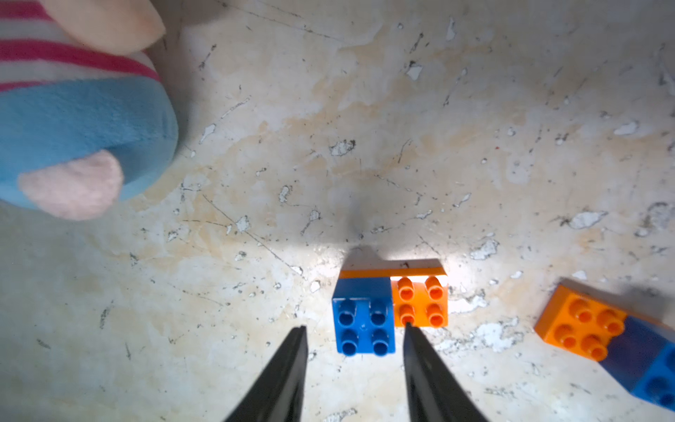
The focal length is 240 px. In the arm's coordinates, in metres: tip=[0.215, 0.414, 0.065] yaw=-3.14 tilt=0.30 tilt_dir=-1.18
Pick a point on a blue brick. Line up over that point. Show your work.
Blue brick: at (371, 323)
Where the gripper would land: (350, 317)
Gap right in the image ≈ 0.010 m
Gap up in the image ≈ -0.002 m
Image right, in the arm's axes = (cos(yaw), sin(yaw)) = (cos(-3.14), sin(-3.14)) = (-1.000, -0.002)
Image up, in the arm's axes = (-sin(yaw), cos(yaw)) = (0.002, -1.000)
Move = gap right × image right + gap up × image up = 0.010 × (-1.000, -0.002) + (-0.002) × (0.002, -1.000) = (-0.010, 0.002) m
New position = tip + move = (0.215, 0.414) + (-0.010, 0.002) = (0.205, 0.416) m
Distance to move = √((-0.010)² + 0.002²) = 0.010 m
Lined up before moving (within 0.02 m)? 0.010 < 0.02, so yes
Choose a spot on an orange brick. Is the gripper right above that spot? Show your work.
Orange brick: at (580, 323)
Where the gripper would land: (350, 317)
Gap right in the image ≈ 0.121 m
Gap up in the image ≈ -0.012 m
Image right, in the arm's axes = (cos(yaw), sin(yaw)) = (cos(-3.14), sin(-3.14)) = (-1.000, -0.002)
Image up, in the arm's axes = (-sin(yaw), cos(yaw)) = (0.002, -1.000)
Move = gap right × image right + gap up × image up = 0.121 × (-1.000, -0.002) + (-0.012) × (0.002, -1.000) = (-0.121, 0.012) m
New position = tip + move = (0.215, 0.414) + (-0.121, 0.012) = (0.094, 0.426) m
Distance to move = √((-0.121)² + 0.012²) = 0.122 m
Lined up (within 0.02 m)? 0.122 ≥ 0.02, so no
